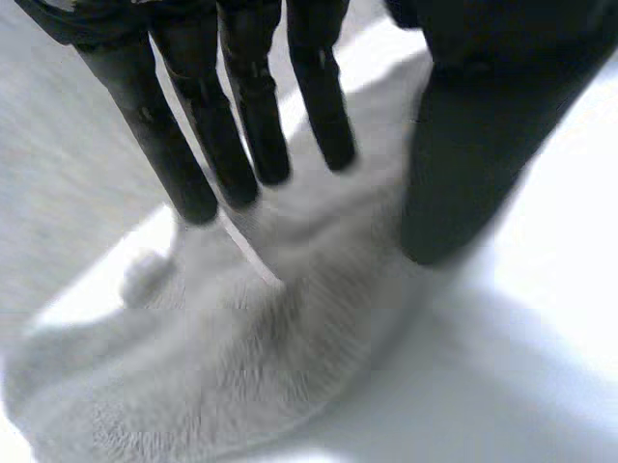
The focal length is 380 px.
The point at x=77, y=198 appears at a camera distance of 62cm.
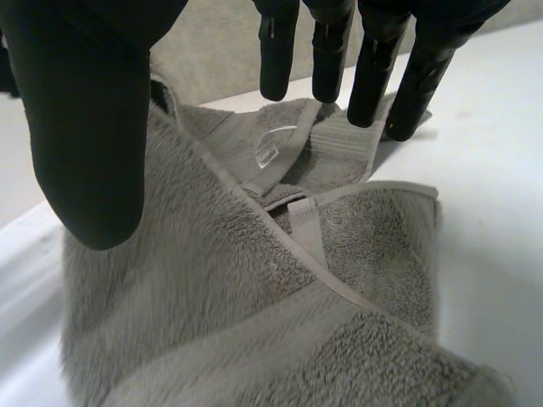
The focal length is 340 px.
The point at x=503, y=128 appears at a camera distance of 29cm.
